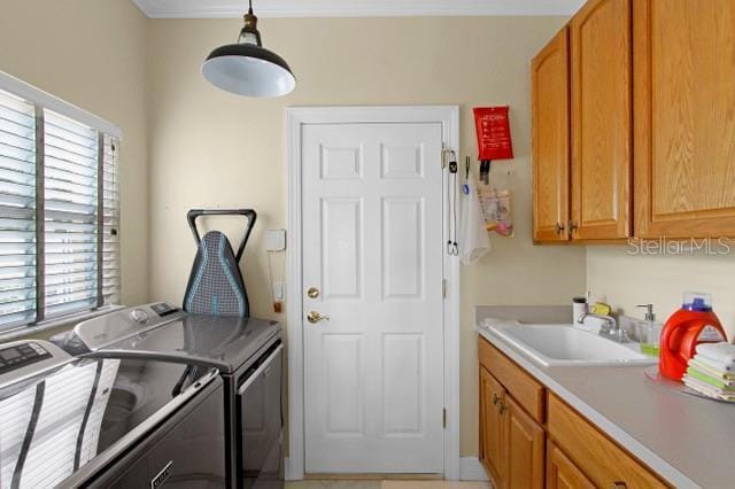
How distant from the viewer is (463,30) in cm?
217

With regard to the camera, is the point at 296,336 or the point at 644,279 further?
the point at 296,336

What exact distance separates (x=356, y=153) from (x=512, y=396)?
4.79ft

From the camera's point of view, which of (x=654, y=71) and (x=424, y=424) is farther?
(x=424, y=424)

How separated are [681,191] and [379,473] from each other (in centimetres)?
200

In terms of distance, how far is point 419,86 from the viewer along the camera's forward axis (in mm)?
2172

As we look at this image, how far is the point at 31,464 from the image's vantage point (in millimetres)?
690

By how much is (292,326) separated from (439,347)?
845 millimetres

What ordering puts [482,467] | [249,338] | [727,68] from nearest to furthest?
[727,68]
[249,338]
[482,467]

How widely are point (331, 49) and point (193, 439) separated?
6.59ft

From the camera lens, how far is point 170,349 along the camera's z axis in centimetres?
141

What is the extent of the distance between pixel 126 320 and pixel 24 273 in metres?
0.43

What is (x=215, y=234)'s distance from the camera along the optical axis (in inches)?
81.7

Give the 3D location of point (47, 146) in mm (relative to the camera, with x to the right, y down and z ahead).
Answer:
(-1270, -390, 1518)

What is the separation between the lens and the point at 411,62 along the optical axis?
2.17 meters

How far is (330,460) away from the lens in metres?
2.18

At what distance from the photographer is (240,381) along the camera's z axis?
144 centimetres

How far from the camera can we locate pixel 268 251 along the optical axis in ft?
7.16

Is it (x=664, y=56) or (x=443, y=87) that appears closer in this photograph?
(x=664, y=56)

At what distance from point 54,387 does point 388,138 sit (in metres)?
1.79

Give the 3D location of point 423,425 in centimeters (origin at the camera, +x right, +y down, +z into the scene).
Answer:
(32, 103, 218)

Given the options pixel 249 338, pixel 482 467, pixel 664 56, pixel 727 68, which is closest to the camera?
pixel 727 68

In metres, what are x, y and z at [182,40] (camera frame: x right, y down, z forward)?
(-1.07, -1.17, 2.20)
